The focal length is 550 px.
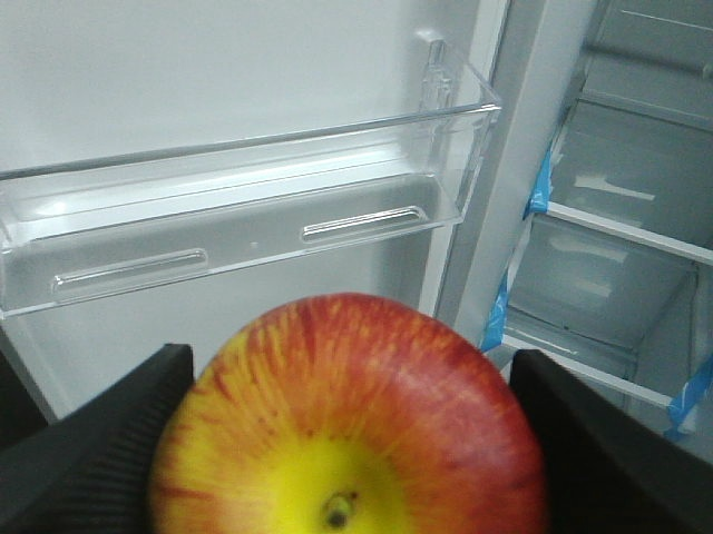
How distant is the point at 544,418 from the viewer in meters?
0.102

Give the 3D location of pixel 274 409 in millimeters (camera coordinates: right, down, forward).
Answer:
(-13, 26, 89)

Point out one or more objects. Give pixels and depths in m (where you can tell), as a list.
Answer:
- apple (368,378): 0.091 m
- empty clear bin (256,213)

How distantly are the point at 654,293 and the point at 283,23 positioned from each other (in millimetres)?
1068

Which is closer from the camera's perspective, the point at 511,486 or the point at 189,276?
the point at 511,486

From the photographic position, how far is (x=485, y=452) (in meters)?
0.088

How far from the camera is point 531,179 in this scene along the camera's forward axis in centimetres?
66.7

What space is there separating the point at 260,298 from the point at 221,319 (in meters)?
0.036

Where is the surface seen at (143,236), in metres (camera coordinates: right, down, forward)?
(-0.127, -0.007, 0.338)

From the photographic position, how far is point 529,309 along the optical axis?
1307 millimetres

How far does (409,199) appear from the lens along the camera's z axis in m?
0.381

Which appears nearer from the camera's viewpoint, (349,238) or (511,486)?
(511,486)

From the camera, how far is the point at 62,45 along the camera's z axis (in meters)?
0.282

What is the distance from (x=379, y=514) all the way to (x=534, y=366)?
4.2 cm

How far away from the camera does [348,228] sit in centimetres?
35.7

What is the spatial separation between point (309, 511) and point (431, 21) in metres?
0.331

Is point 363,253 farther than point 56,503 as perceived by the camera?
Yes

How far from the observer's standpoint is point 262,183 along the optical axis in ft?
1.226
